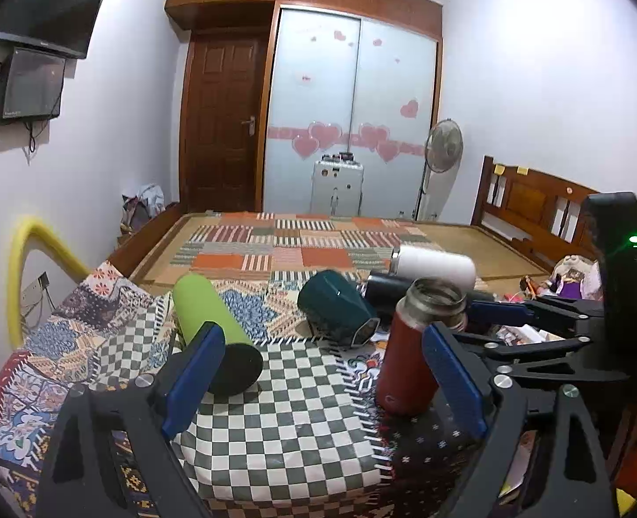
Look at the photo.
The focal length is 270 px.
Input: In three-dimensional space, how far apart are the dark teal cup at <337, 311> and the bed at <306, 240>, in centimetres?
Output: Somewhere around 86.0 cm.
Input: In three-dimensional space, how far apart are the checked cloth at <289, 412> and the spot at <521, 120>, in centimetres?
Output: Somewhere around 188.4 cm.
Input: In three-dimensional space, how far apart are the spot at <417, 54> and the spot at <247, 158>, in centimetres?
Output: Somewhere around 197.4 cm.
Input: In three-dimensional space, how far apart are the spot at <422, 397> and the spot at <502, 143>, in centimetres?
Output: Somewhere around 185.1 cm.
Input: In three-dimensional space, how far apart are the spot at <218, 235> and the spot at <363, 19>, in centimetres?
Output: Somewhere around 218.1 cm.
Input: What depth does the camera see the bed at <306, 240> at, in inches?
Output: I'd say 45.1 in.
